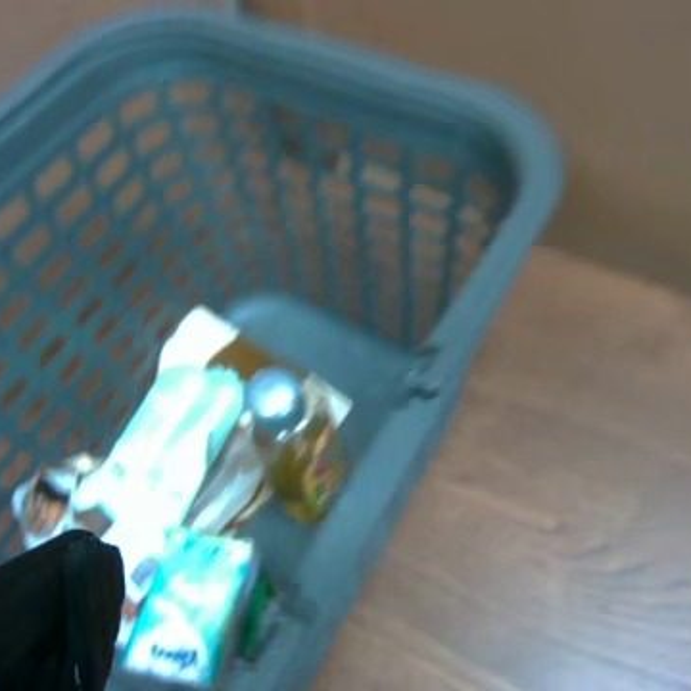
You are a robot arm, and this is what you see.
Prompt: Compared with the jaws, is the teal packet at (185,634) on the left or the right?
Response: left

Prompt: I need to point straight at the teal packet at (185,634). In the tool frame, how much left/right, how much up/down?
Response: 0.116 m to the left, then 0.202 m down

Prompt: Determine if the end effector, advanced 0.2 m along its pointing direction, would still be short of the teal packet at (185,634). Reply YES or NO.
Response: NO

